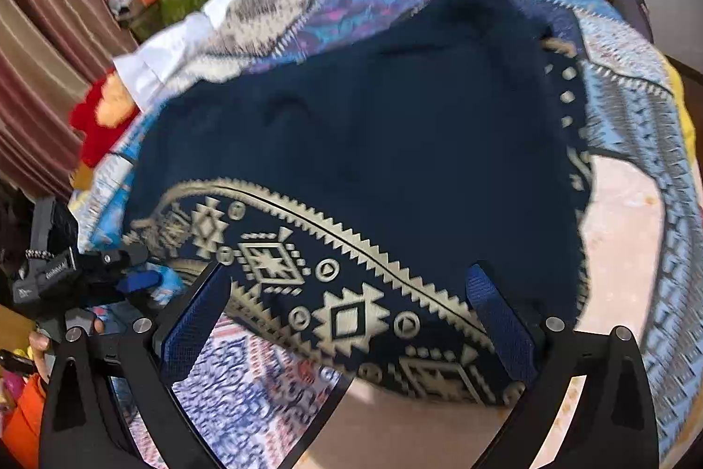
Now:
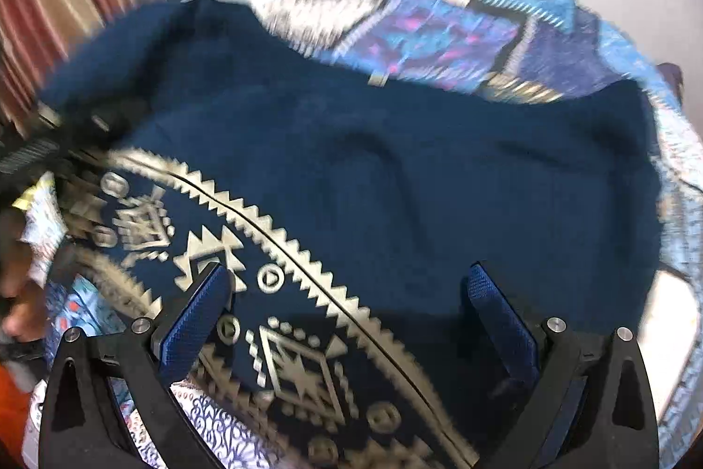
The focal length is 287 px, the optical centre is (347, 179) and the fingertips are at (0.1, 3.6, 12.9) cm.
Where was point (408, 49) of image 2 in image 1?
[333, 35]
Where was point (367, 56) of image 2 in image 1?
[299, 50]
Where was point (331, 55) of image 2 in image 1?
[270, 59]
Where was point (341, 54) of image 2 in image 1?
[279, 55]
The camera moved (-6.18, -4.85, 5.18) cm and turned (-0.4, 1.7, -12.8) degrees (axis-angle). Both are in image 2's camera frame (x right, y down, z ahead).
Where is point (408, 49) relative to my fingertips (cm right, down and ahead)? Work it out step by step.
In image 1: (333, 35)
Lens distortion: too large to triangulate
Depth ≈ 30.1 cm
Right of the camera ≈ 7.0 cm
Down from the camera ≈ -14.9 cm
From the fingertips = (right, down, depth) - fingertips = (7.0, -14.9, 30.1) - (0.1, 3.6, 12.9) = (6.9, -18.5, 17.2) cm
Would closing now pinch that exact spot? no
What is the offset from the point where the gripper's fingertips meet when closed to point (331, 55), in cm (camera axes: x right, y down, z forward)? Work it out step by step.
In image 1: (270, 59)
Lens distortion: too large to triangulate
Depth ≈ 31.7 cm
Right of the camera ≈ -1.9 cm
Down from the camera ≈ -14.6 cm
From the fingertips = (right, down, depth) - fingertips = (-1.9, -14.6, 31.7) - (0.1, 3.6, 12.9) = (-2.0, -18.2, 18.8) cm
Would closing now pinch that exact spot? no
